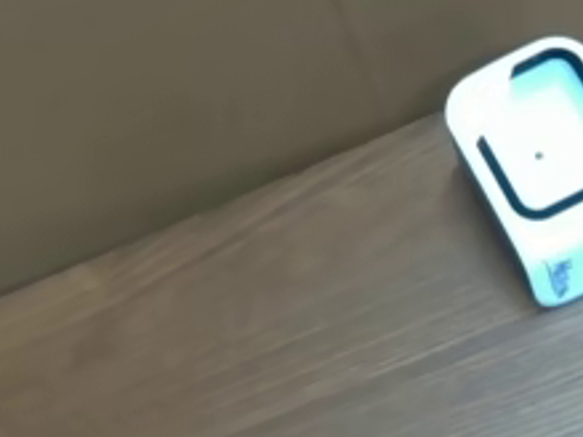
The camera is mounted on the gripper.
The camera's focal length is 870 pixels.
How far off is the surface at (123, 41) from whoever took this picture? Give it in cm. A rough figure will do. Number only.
50
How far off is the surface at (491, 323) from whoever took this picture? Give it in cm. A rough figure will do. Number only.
51
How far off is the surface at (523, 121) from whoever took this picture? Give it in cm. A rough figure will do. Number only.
48
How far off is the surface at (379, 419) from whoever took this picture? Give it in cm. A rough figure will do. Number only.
51
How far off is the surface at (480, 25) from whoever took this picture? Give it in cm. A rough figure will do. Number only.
55
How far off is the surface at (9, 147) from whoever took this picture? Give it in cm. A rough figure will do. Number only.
55
